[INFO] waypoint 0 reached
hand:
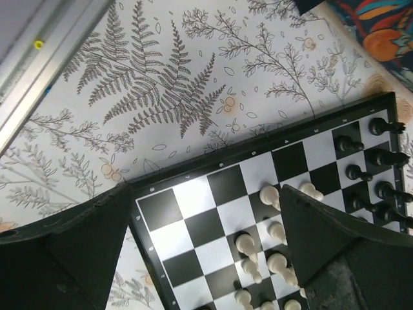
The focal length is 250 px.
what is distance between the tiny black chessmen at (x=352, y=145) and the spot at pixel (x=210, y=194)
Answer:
14.0 centimetres
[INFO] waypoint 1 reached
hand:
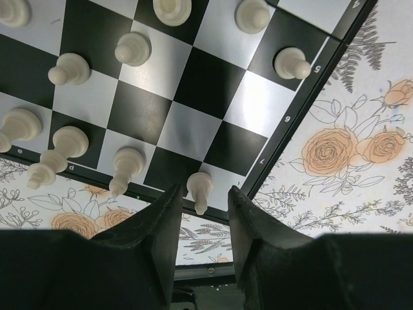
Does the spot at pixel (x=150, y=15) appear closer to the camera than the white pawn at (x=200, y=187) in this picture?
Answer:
Yes
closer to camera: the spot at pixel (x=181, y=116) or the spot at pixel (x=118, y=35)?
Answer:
The spot at pixel (x=118, y=35)
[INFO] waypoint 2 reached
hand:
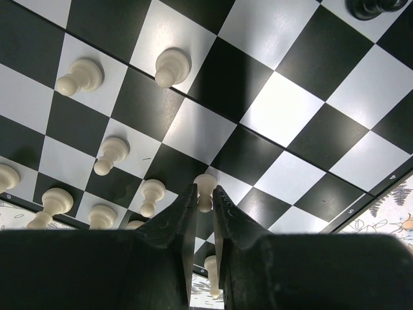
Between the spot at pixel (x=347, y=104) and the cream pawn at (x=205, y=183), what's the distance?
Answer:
8.7 centimetres
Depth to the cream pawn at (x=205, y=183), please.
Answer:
15.1 centimetres
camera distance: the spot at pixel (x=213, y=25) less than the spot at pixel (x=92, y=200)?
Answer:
Yes
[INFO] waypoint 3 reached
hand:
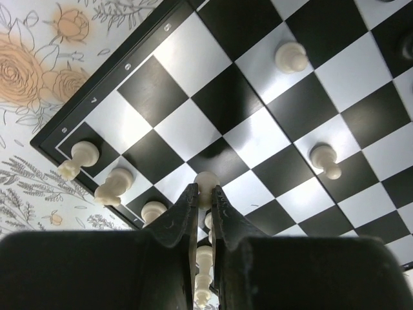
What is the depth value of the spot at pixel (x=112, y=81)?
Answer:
14.8 centimetres
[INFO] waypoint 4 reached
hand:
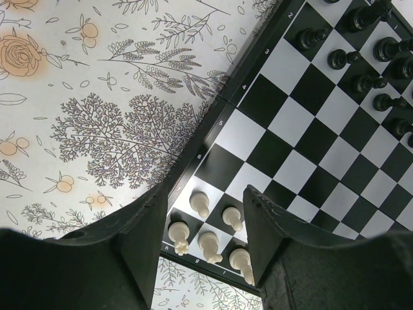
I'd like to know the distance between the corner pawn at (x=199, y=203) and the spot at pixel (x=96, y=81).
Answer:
12.2 centimetres
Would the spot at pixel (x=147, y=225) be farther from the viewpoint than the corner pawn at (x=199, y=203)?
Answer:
No
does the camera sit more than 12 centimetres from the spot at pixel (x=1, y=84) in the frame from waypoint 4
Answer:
Yes
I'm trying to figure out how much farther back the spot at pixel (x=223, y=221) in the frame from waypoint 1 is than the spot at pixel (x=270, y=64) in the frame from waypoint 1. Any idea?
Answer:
5.5 centimetres
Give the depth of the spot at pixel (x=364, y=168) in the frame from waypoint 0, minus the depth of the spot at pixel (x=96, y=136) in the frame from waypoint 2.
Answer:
10.9 centimetres
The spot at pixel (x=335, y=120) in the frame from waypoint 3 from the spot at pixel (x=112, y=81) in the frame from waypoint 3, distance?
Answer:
13.6 centimetres
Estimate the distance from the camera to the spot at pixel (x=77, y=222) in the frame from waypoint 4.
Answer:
21.2 centimetres
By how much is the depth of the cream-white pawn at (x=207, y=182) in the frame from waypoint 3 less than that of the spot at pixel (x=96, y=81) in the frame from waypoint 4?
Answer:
4.1 centimetres
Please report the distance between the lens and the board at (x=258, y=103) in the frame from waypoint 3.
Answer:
15.0 centimetres
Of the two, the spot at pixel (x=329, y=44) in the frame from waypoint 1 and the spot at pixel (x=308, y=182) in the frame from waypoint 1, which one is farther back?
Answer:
The spot at pixel (x=308, y=182) in the frame from waypoint 1
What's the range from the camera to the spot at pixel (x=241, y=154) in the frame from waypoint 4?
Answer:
21.0 centimetres
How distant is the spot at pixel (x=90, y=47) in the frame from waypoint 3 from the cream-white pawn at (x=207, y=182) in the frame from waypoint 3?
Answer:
11.0 centimetres
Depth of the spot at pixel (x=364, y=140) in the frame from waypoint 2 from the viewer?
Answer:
13.7 centimetres
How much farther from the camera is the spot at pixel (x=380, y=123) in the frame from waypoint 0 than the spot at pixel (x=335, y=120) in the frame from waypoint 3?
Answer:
9.0 centimetres
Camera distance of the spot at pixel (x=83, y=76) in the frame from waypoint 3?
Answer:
16.4 centimetres
